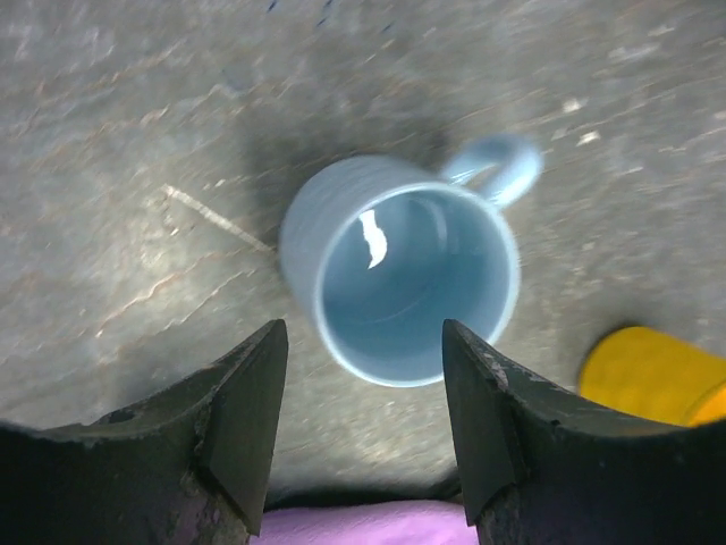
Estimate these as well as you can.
Please report the distance between the lens and the surface at <108, 472>. Answer in m. Digits only.
Answer: 0.048
Is the surface at <322, 56> less than 0.3m away from where the picture was taken?
Answer: Yep
Is the surface at <642, 274> further away from the camera than the surface at <464, 268>?
Answer: Yep
For this image, is the surface at <372, 148> less than 0.1m away from the camera?
Answer: Nope
camera to the surface at <491, 142> distance pls
Answer in m. Digits only.
Answer: 0.224
